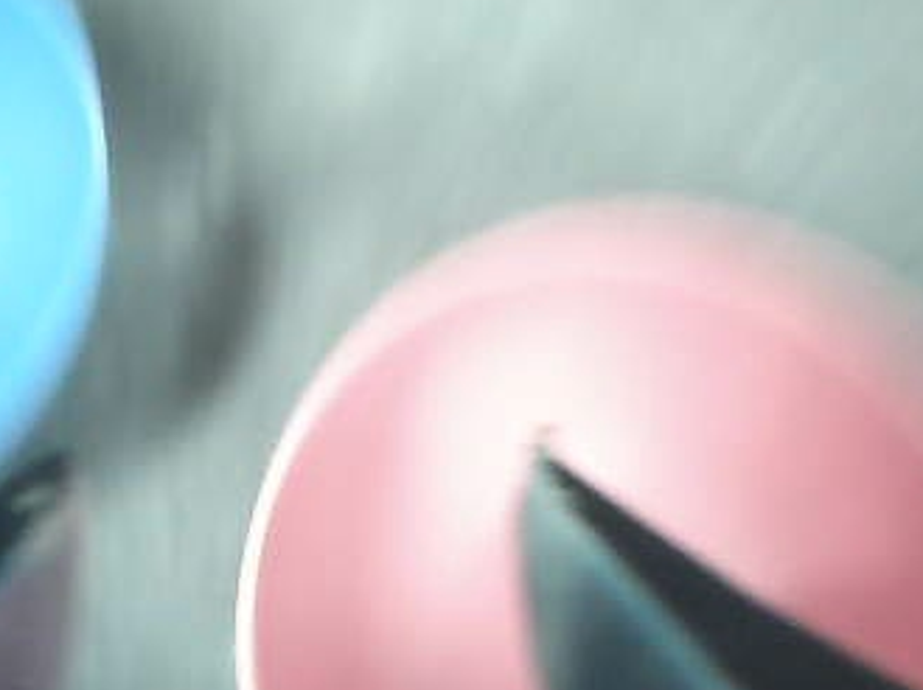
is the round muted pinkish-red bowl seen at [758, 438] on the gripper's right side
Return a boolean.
true
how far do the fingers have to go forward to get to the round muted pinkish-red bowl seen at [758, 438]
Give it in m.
Roughly 0.138 meters ahead of the tips.
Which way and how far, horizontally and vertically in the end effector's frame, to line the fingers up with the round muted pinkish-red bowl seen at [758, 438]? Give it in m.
It's 0.105 meters right and 0.075 meters down in the gripper's frame.
